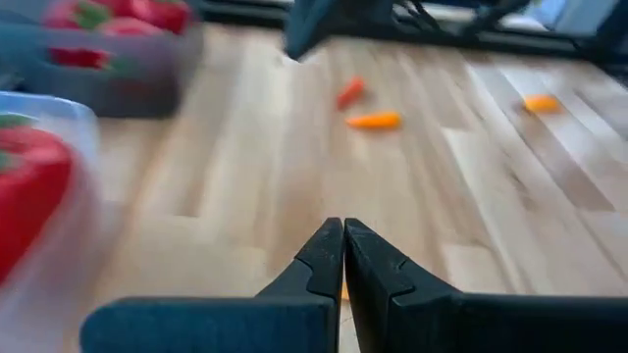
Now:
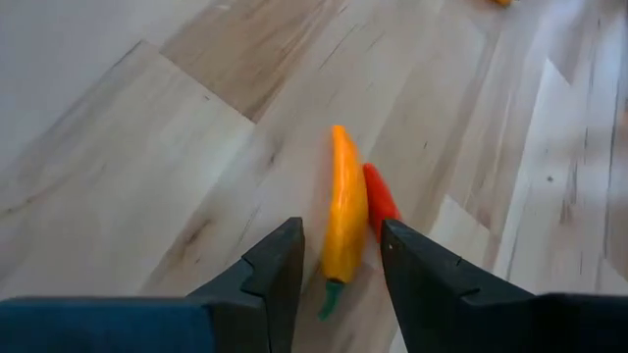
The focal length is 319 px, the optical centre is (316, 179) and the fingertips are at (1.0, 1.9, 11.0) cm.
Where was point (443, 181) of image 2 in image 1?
[435, 238]
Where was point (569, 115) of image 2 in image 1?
[481, 147]
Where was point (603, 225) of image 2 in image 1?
[561, 191]
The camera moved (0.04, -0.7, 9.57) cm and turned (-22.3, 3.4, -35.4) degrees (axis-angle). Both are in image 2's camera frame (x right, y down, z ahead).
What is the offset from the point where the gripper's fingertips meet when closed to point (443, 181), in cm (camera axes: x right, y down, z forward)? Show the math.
In image 1: (435, 238)
Lens distortion: small
Without the rotation = (435, 238) rotated by (22.3, -3.4, 35.4) degrees = (395, 170)
Parallax in x = 395 - 443 = -48 px
Pixels from centre = 395 - 316 = 79 px
Depth = (focal length × move right - pixels from centre × move ahead) / parallax = (319 × 0.04 - 79 × 9.57) / (-48) = (12.76 - 756.03) / (-48) = -743.27 / (-48) = 15.5 cm
Right of the camera = (x - centre x) × depth / focal length = (443 - 316) × 15.5 / 319 = 6.2 cm
Down from the camera = (y - centre y) × depth / focal length = (181 - 179) × 15.5 / 319 = 0.1 cm
Offset = (right, down, depth) - fingertips = (6.2, 0.1, 15.5) - (1.0, 1.9, 11.0) = (5.2, -1.8, 4.5) cm
Between the fingers? no
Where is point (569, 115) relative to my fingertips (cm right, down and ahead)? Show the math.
In image 1: (481, 147)
Lens distortion: small
Without the rotation = (481, 147) rotated by (22.3, -3.4, 35.4) degrees = (492, 126)
Parallax in x = 492 - 569 = -77 px
Pixels from centre = 492 - 316 = 176 px
Depth = (focal length × move right - pixels from centre × move ahead) / parallax = (319 × 0.04 - 176 × 9.57) / (-77) = (12.76 - 1684.32) / (-77) = -1671.56 / (-77) = 21.7 cm
Right of the camera ≈ 17.5 cm
Down from the camera ≈ -4.4 cm
Offset = (right, down, depth) - fingertips = (17.5, -4.4, 21.7) - (1.0, 1.9, 11.0) = (16.5, -6.3, 10.7) cm
Between the fingers? no
